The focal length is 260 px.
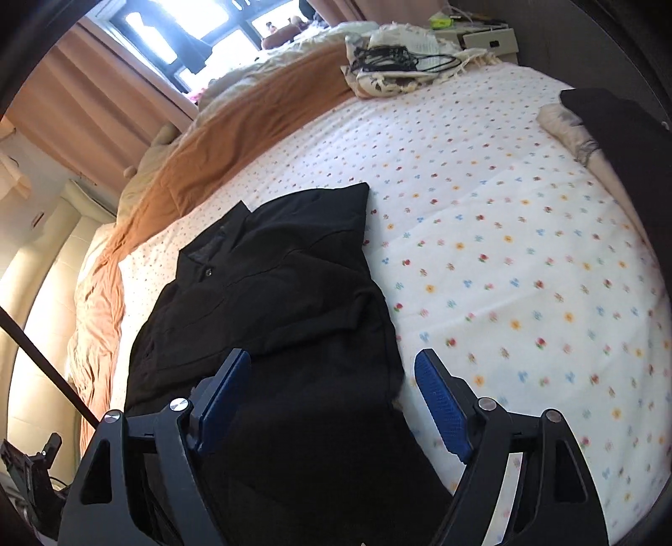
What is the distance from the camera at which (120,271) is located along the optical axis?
66.0 centimetres

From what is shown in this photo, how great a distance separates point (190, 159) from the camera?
0.596m

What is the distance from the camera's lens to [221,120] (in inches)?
22.21

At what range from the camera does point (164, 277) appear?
0.584 meters

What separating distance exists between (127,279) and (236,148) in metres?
0.521

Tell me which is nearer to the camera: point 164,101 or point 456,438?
point 456,438

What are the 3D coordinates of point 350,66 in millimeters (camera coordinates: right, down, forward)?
(49, -580, 519)

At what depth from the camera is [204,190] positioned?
63.5 centimetres

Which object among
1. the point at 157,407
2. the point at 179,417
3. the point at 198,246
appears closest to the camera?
the point at 179,417

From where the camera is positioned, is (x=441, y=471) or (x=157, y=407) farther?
(x=157, y=407)

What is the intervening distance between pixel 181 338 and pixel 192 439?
0.358m

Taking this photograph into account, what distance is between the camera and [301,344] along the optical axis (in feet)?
0.831

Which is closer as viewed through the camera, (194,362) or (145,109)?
(194,362)

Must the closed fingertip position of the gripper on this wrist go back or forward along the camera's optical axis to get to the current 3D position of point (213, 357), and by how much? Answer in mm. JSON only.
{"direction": "forward", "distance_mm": 174}

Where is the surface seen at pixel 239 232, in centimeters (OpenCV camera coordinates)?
(-16.2, -9.5, 43.7)

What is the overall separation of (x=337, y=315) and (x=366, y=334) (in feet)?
0.107

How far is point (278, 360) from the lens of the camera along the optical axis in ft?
0.839

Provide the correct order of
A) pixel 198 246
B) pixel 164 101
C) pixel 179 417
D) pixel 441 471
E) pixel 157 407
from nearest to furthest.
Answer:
pixel 179 417 → pixel 441 471 → pixel 157 407 → pixel 198 246 → pixel 164 101

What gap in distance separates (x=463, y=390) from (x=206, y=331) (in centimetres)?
33.8

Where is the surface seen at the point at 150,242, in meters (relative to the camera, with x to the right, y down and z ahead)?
(-0.539, -0.131, 0.644)

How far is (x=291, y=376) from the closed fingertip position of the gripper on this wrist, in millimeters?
125

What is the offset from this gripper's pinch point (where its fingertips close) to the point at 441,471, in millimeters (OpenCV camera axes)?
(83, 106, 24)

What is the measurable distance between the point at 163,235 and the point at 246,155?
33.0 centimetres

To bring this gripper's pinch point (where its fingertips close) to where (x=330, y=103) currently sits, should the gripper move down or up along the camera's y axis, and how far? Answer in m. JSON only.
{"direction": "up", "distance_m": 0.512}

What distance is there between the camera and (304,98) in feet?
1.854

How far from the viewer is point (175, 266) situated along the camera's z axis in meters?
0.578

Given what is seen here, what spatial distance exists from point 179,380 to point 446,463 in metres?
0.356
